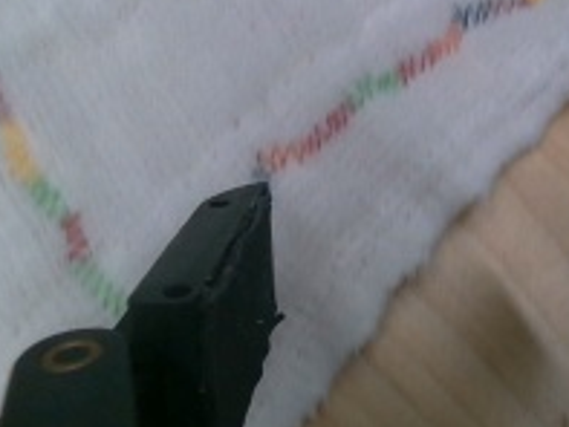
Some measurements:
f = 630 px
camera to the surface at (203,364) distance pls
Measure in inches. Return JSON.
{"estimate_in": 2.7}

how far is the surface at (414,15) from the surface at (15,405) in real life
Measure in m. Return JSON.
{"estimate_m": 0.111}

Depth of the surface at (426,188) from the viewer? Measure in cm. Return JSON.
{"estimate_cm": 12.4}

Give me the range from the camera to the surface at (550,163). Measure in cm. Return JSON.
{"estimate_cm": 12.6}

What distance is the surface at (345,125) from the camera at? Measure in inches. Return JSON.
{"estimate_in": 5.0}

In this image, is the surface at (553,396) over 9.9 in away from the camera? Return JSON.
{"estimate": false}

